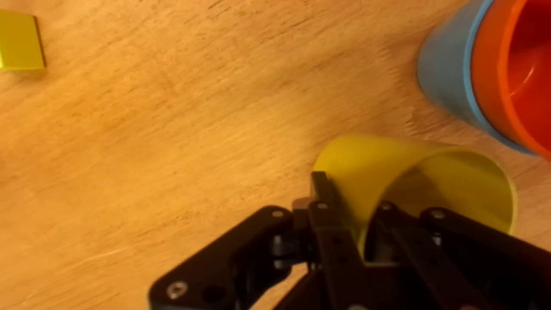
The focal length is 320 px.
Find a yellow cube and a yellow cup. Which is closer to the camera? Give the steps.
Yellow cube: pixel (20, 41), depth ≈ 19.8 cm
Yellow cup: pixel (360, 167), depth ≈ 14.9 cm
Depths: 14.9 < 19.8
Closer: yellow cup
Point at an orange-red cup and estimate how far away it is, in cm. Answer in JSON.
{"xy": [521, 85], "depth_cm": 16.7}
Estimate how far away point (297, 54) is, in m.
0.20
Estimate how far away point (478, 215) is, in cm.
16.0
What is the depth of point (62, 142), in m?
0.23
